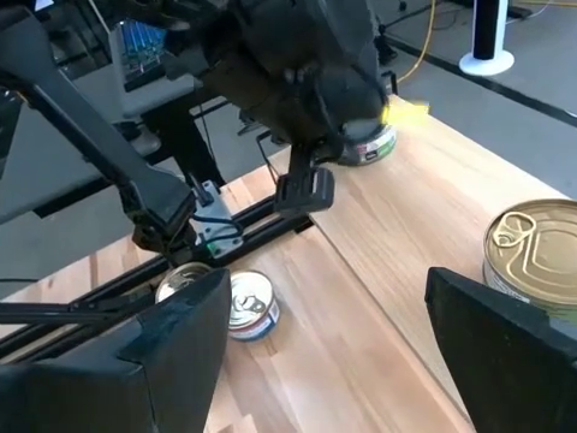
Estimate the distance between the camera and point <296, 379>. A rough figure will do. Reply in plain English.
From the lens, point <296, 379> is about 0.45 metres away.
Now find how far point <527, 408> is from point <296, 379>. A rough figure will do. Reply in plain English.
Point <296, 379> and point <527, 408> are 0.41 metres apart.
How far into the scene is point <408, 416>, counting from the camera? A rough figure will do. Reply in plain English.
The photo places point <408, 416> at a depth of 0.39 metres.
